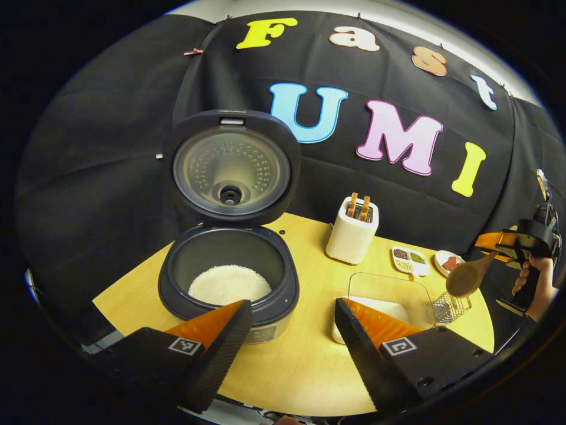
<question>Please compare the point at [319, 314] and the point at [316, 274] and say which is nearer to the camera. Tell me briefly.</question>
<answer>Going with the point at [319, 314].</answer>
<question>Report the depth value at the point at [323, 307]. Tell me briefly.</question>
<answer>About 0.387 m from the camera.</answer>
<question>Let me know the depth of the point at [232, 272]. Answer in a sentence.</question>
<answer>I'd say 0.392 m.</answer>
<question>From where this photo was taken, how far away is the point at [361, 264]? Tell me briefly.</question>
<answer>Somewhere near 0.557 m.</answer>
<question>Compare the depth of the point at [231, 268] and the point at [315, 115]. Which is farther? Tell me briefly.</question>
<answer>The point at [315, 115], by depth.</answer>
